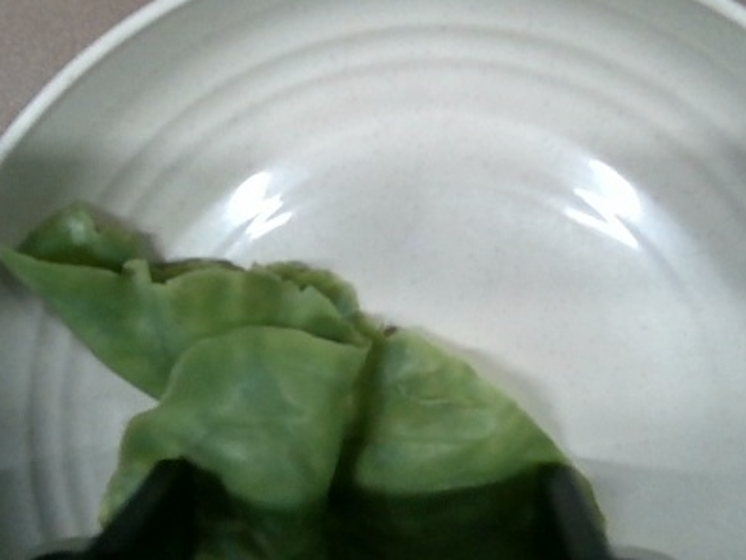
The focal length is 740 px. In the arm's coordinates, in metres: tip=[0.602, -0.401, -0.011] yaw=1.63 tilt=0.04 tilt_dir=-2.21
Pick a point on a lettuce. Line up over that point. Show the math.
Lettuce: pixel (370, 553)
Where the gripper would land: (365, 512)
Error right in the picture ≈ 0.003 m
Error up in the picture ≈ 0.002 m
Picture right, in the arm's axes = (cos(yaw), sin(yaw)) = (cos(1.63), sin(1.63)) = (-0.059, 0.998)
Picture up, in the arm's axes = (-sin(yaw), cos(yaw)) = (-0.998, -0.059)
Move = error right * picture right + error up * picture up = 0.003 * (-0.059, 0.998) + 0.002 * (-0.998, -0.059) = (-0.002, 0.003) m
Target = tip + move = (0.602, -0.401) + (-0.002, 0.003) = (0.600, -0.398) m
Distance to move = sqrt((-0.002)^2 + 0.003^2) = 0.004 m
Already lined up (within 0.02 m)? 0.004 < 0.02, so yes
